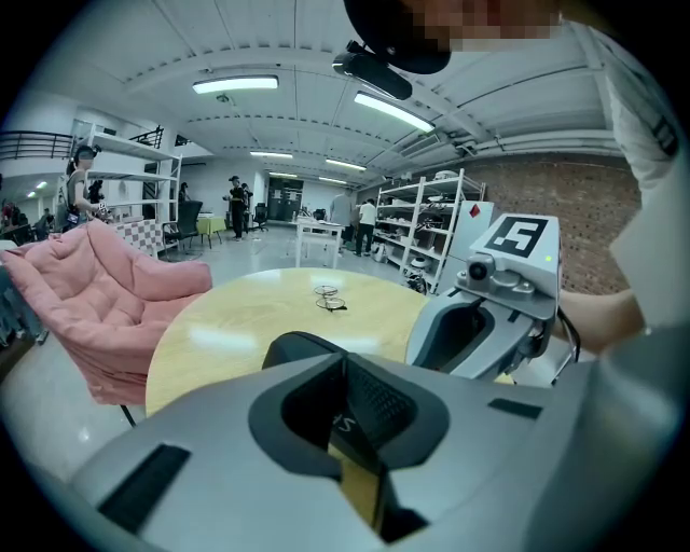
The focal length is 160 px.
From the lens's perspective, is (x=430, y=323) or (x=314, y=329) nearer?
(x=430, y=323)

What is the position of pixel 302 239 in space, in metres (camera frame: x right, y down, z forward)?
(-0.525, -0.451, 2.072)

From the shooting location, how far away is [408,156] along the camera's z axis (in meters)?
3.07

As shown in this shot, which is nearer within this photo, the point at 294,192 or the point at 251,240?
the point at 251,240

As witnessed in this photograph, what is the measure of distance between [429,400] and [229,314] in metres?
0.30

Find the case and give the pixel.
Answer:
(290, 347)

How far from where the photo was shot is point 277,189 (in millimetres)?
5209

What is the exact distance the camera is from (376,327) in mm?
289

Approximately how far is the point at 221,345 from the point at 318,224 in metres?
1.90

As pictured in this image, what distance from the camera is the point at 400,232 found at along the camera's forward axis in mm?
3688

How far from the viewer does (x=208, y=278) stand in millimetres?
733

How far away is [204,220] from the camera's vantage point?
2.53 meters

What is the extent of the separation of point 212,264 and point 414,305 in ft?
9.59

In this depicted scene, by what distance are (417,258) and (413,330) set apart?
10.942 ft

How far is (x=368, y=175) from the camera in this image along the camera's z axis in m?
5.03

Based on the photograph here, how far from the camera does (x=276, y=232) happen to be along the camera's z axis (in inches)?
213.31

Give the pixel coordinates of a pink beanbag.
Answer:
(98, 302)

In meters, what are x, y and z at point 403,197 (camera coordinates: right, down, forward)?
(1.687, -2.106, 4.074)

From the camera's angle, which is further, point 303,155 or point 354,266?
point 303,155
